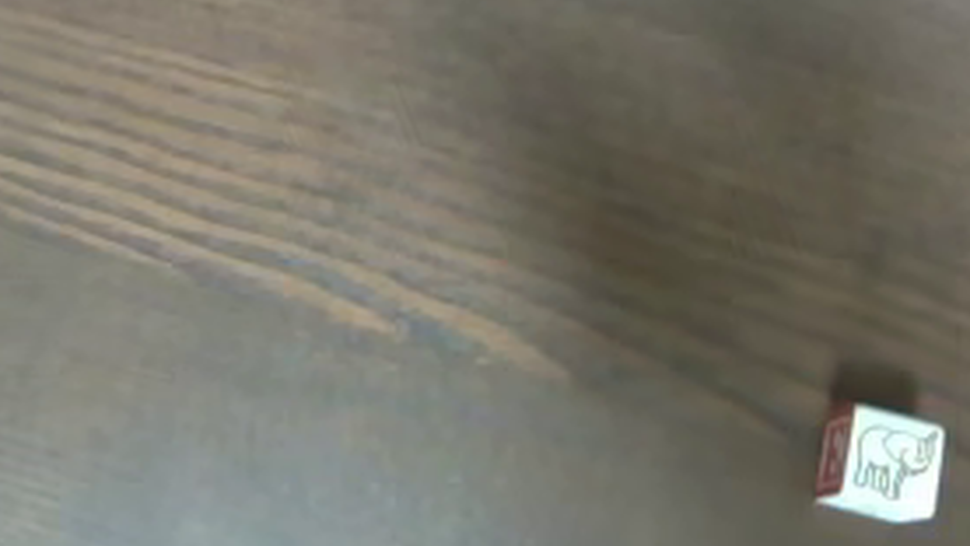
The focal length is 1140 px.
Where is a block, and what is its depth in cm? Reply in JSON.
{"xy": [877, 446], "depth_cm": 36.3}
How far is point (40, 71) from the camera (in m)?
0.410
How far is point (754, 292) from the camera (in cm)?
40.6
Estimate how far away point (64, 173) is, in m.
0.399
